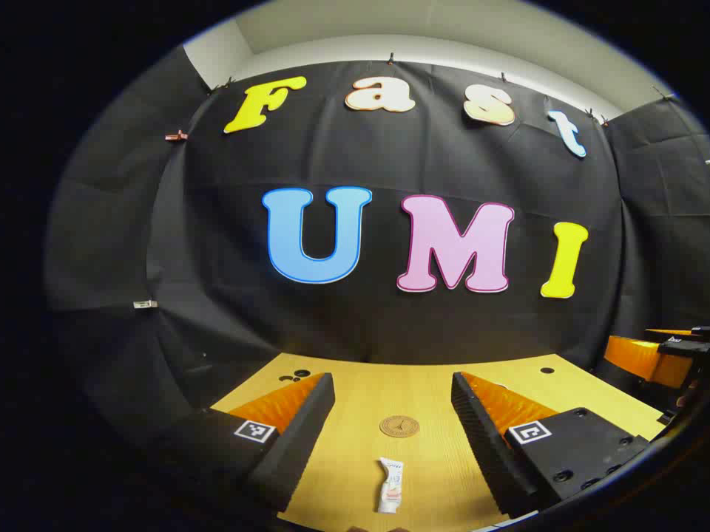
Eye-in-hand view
**Question:** Checking: how far is the round brown coaster at pixel (399,425) from my camera right now in m?
**Answer:** The camera is 0.407 metres from the round brown coaster at pixel (399,425).

**Question:** Less than 0.2 metres between the lens and the wooden desktop at pixel (425,395)? Reply YES or NO.
**Answer:** NO

**Question:** Are the camera and the spot at pixel (229,270) separated by more than 0.4 metres? Reply YES or NO.
**Answer:** YES

**Question:** Depth estimate for the spot at pixel (326,237), please. Use m.
**Answer:** Estimated at 0.699 metres.

**Question:** Is it the spot at pixel (589,239) or the spot at pixel (570,377) that's farther from the camera?
**Answer:** The spot at pixel (589,239), I'd say.

**Question:** Say the depth of the spot at pixel (351,186). Use m.
**Answer:** It's about 0.674 metres away.

**Question:** Find the depth of the spot at pixel (336,369). Use m.
**Answer:** Roughly 0.701 metres from the viewpoint.

**Question:** What depth would a depth sensor at the camera report for the spot at pixel (250,198) in m?
**Answer:** Around 0.720 metres.

